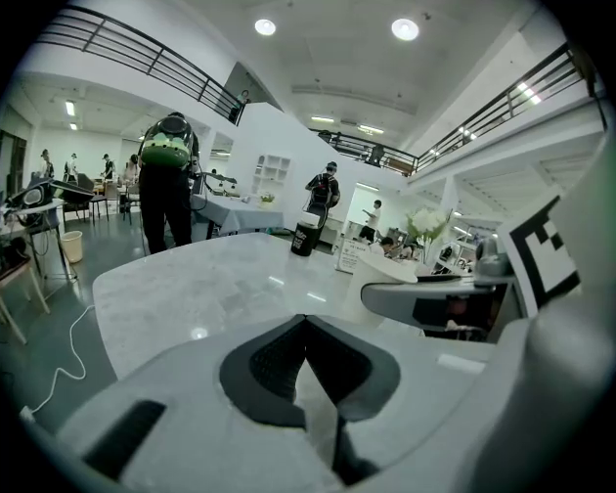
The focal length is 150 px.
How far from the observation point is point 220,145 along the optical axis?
3.651 metres

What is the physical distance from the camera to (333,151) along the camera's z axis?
323.7 centimetres

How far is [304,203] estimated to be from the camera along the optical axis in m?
3.522

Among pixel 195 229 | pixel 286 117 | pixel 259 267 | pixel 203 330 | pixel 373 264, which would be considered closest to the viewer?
pixel 373 264

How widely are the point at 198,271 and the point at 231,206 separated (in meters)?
0.973

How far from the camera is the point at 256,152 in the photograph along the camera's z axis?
134.92 inches

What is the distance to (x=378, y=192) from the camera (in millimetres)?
4948

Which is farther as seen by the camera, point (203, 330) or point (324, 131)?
point (324, 131)

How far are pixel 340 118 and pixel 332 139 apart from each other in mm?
1799

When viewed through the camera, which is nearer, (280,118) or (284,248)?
(284,248)

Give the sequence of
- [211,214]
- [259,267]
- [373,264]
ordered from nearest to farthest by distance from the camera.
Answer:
[373,264] → [259,267] → [211,214]

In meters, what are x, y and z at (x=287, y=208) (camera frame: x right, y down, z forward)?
(-0.500, -0.942, 3.595)

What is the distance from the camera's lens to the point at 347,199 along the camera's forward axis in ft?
11.290

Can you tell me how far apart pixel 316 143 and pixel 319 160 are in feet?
1.594

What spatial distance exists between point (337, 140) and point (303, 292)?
572.5 centimetres

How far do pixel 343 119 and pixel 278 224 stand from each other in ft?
21.102

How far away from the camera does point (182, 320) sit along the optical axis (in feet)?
0.532

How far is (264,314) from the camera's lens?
0.772ft

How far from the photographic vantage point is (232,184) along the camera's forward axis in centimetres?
351.6

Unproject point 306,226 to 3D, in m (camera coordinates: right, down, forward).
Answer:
(-0.005, -0.072, 0.522)

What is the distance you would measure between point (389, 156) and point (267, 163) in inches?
165.61

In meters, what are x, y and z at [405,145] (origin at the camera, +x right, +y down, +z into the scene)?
(4.015, -4.133, 4.692)
